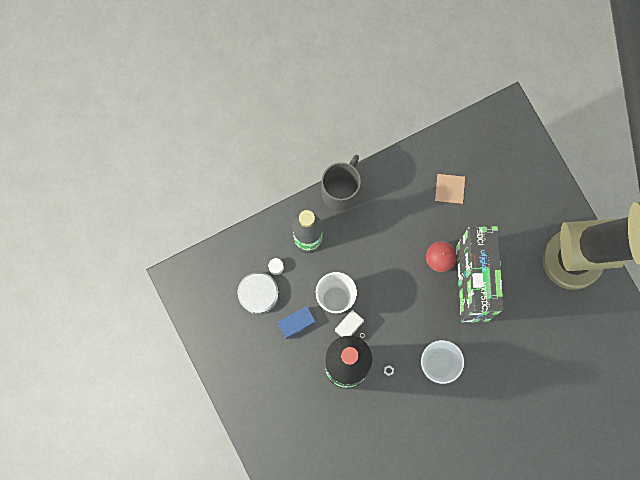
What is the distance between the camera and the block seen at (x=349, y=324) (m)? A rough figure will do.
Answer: 2.3m
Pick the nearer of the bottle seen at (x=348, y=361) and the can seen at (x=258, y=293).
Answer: the bottle
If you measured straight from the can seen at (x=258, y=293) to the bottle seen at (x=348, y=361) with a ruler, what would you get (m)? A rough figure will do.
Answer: 0.4m
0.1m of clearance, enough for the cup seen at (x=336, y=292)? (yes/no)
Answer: yes
